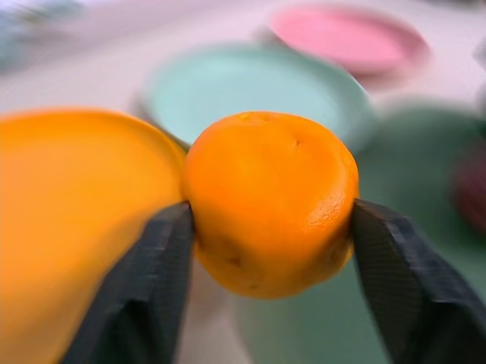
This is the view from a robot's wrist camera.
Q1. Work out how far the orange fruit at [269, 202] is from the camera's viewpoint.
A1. ~8.9 cm

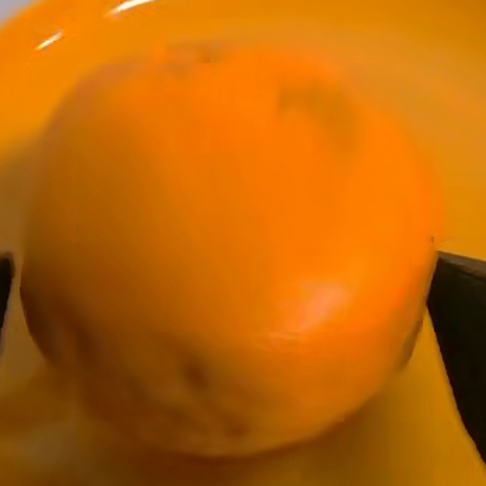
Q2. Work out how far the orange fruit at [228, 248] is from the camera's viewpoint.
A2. ~7.2 cm

